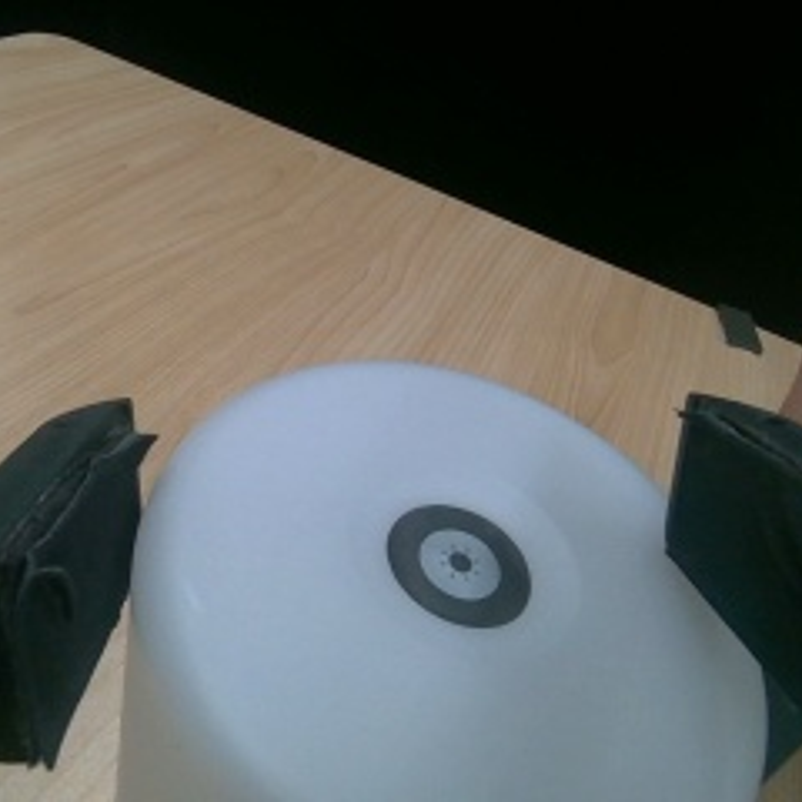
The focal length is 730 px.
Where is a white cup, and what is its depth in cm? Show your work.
Position in the image: (436, 586)
Edge pixels: (135, 581), (683, 581)
Size in the image = 683 − 135 = 548 px
True size ≈ 6.7 cm
Distance from the camera = focal length × true size ÷ size in the image = 730 × 6.7 ÷ 548 = 8.9 cm
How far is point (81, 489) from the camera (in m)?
0.07
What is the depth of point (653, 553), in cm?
9.3
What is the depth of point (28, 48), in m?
0.51
